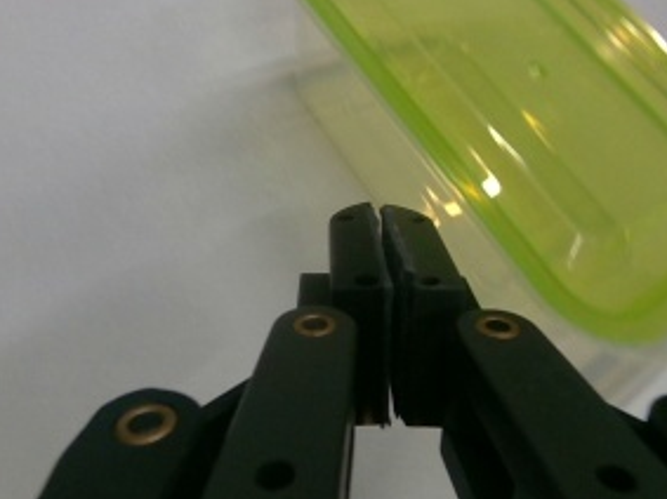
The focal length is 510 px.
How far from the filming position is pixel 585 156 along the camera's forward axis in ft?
0.663

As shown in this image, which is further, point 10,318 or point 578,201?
point 578,201

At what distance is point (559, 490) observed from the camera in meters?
0.047

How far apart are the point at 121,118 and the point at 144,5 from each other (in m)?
0.056

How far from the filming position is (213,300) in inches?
5.64

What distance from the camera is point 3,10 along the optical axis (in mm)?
175

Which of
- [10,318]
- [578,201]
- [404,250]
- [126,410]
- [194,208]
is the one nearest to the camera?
[126,410]

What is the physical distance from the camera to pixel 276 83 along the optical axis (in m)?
0.189

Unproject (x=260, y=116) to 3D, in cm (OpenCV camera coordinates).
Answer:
(-2.5, -4.6, 18.0)

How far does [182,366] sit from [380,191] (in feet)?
0.285

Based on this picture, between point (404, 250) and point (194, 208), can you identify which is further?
point (194, 208)

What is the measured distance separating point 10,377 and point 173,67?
114mm

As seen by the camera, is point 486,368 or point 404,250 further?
point 404,250

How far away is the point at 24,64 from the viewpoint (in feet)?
0.547

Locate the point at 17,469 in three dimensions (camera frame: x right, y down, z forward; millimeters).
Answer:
(-70, 49, 113)

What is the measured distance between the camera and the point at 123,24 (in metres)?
0.185

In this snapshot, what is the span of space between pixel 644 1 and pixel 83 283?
0.325m

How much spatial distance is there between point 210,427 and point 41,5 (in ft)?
0.596

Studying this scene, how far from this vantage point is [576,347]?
167 mm

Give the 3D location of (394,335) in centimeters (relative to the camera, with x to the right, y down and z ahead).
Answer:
(1.0, 1.4, 8.4)

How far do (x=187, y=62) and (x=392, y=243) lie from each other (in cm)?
12.5

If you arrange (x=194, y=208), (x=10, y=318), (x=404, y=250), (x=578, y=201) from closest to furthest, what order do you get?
(x=404, y=250) < (x=10, y=318) < (x=194, y=208) < (x=578, y=201)

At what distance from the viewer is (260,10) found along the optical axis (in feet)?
0.677
